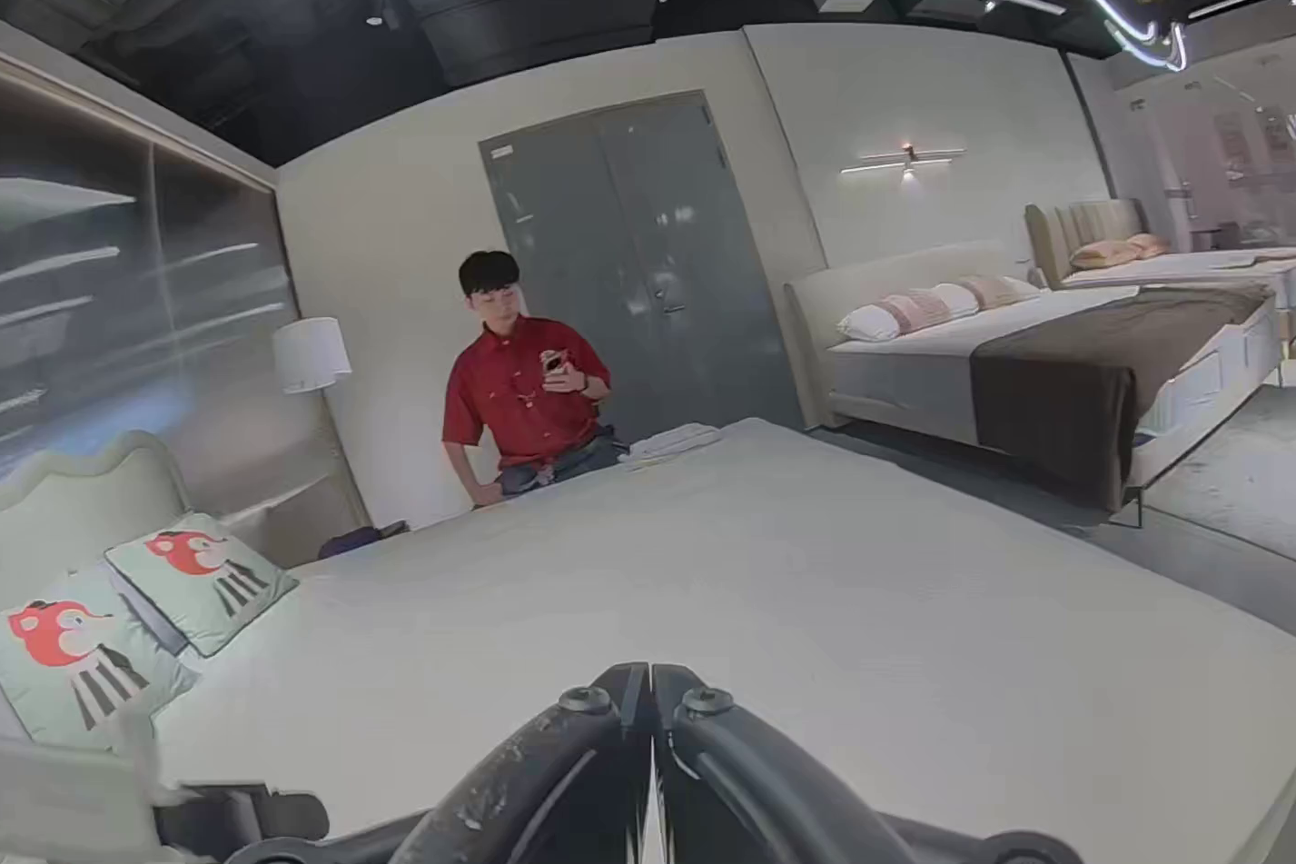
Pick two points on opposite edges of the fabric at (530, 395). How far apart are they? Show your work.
Real span ≈ 53.2 cm
Edges: (452, 369), (596, 417)
Span in the image = sqrt((596 - 452)^2 + (417 - 369)^2) = 152 px
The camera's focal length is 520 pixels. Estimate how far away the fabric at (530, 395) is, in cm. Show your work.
Distance = focal length * real span / span in the image = 520 * 53.2 / 152 = 182.0 cm
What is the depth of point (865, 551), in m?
0.59
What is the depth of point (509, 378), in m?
1.66
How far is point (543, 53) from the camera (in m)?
2.51
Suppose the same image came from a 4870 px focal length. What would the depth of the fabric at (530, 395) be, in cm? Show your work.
Distance = focal length * real span / span in the image = 4870 * 53.2 / 152 = 1704.5 cm
